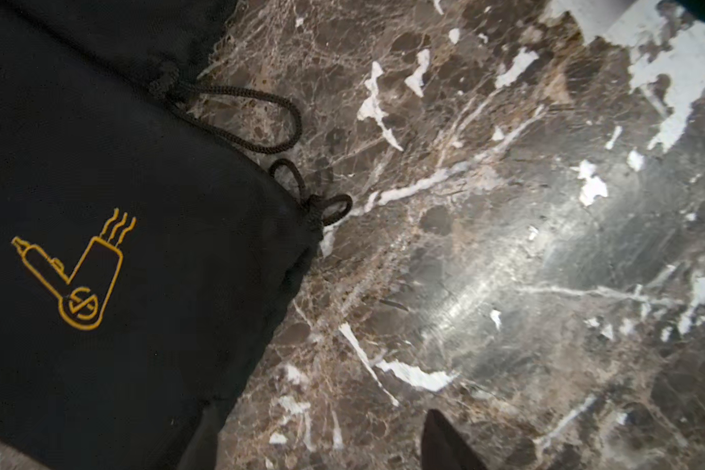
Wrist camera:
How much farther forward along the gripper's axis is the black pouch located at (x=72, y=257) than the fingertips? Use a full sentence.
For the fingertips to be even with the black pouch located at (x=72, y=257), the arm must advance 10.2 cm.

Which direction and how far sideways to align the fingertips with the black pouch located at (x=72, y=257)? Use a full sentence.
The side-to-side move that centers the gripper on the black pouch located at (x=72, y=257) is 13.4 cm left.

